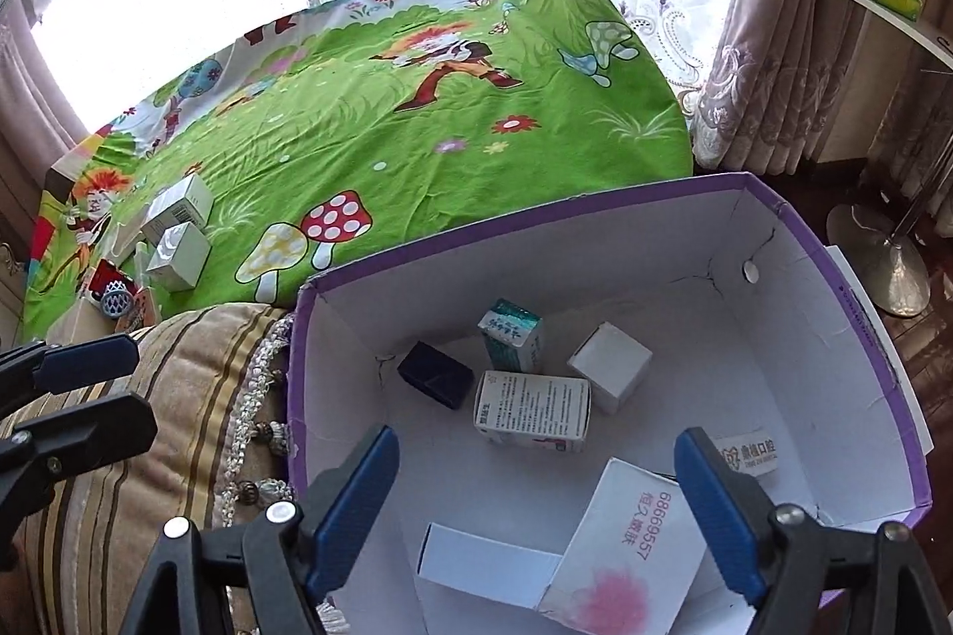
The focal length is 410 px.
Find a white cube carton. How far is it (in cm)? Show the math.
Pixel: (608, 366)
Edges: (583, 343), (635, 388)
Size in pixels = √((635 − 583)² + (388 − 343)²) = 69 px
Real size ≈ 4.4 cm
Depth = focal length × real size / size in pixels = 410 × 4.4 / 69 = 26.1 cm
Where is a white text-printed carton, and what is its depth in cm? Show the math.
Pixel: (531, 412)
Edges: (474, 405), (589, 416)
Size in pixels = √((589 − 474)² + (416 − 405)²) = 116 px
Real size ≈ 7.0 cm
Depth = focal length × real size / size in pixels = 410 × 7.0 / 116 = 24.7 cm
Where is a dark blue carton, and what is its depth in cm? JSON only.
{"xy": [438, 373], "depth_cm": 28.2}
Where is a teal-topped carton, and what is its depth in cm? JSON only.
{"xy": [512, 336], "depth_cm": 23.7}
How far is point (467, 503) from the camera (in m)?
0.252
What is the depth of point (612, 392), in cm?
24.7
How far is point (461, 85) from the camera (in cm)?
34.1
